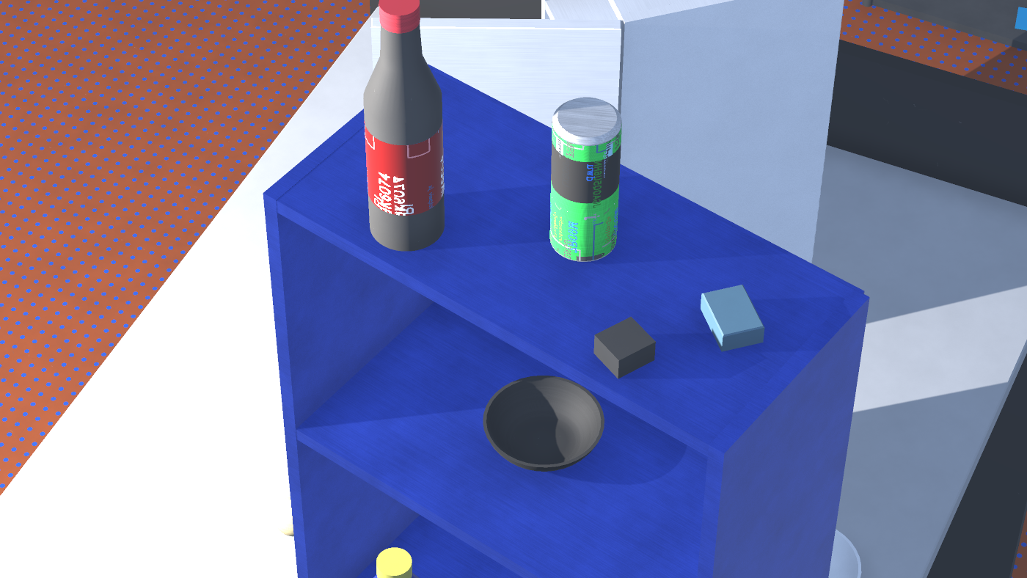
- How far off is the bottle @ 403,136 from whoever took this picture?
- Around 200 centimeters.
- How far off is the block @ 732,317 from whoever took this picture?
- Around 202 centimeters.
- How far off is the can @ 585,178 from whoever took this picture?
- Around 201 centimeters.
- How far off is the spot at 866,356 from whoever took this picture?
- Around 280 centimeters.
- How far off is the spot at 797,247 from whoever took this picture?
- Around 272 centimeters.
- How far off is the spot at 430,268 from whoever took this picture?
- Around 208 centimeters.
